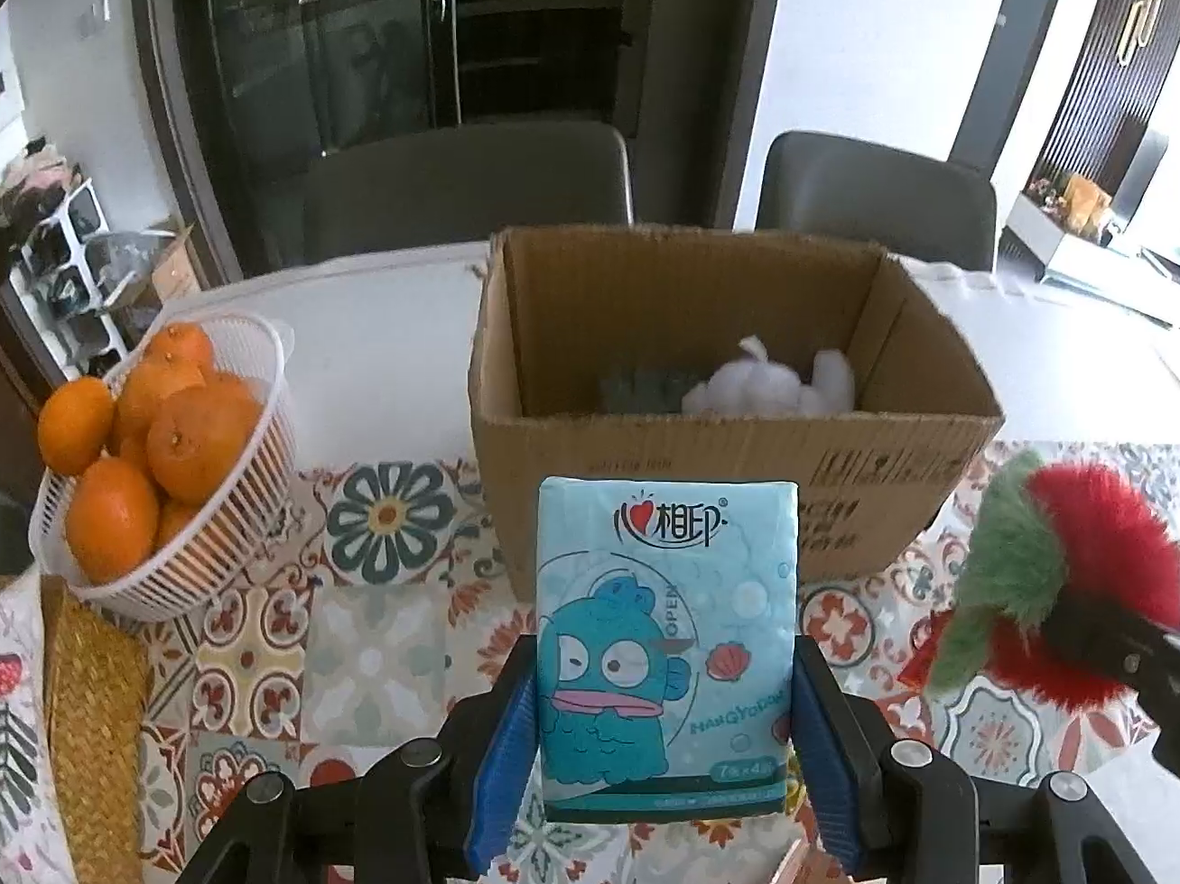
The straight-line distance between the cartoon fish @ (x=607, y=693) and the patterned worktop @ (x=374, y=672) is 246 mm.
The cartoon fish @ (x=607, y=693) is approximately 29 mm in width.
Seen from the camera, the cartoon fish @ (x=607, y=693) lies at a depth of 101 mm.
